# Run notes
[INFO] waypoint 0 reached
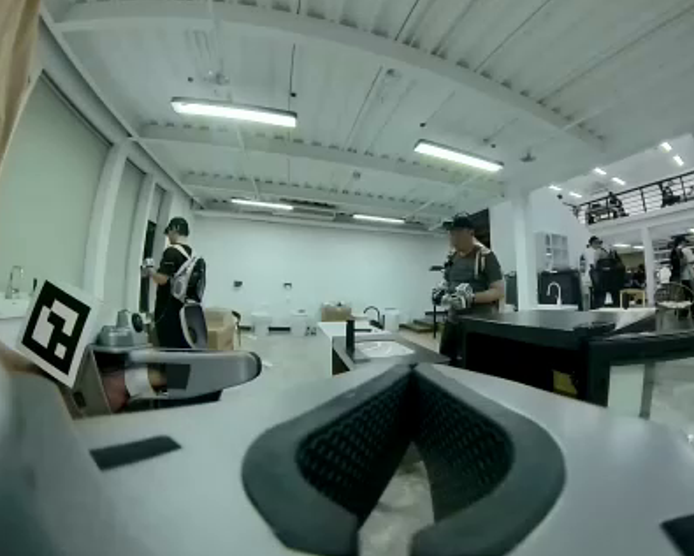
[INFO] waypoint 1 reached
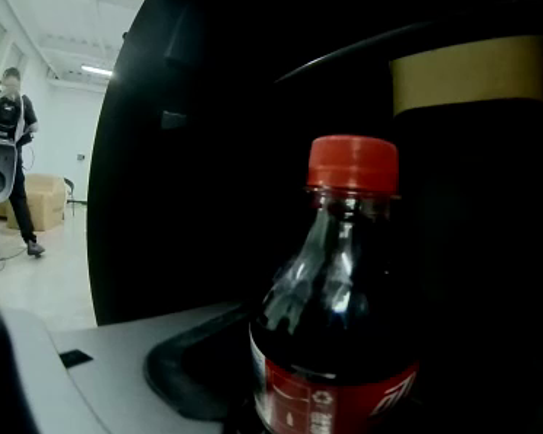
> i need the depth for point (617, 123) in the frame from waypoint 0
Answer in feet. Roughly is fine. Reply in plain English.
The distance from the camera to point (617, 123) in the frame from waypoint 0 is 5 feet.
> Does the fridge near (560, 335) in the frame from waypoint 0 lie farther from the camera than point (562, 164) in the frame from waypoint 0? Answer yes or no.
no
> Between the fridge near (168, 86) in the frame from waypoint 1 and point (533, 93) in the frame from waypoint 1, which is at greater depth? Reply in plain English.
Out of the fridge near (168, 86) in the frame from waypoint 1 and point (533, 93) in the frame from waypoint 1, the one further from the camera is the fridge near (168, 86) in the frame from waypoint 1.
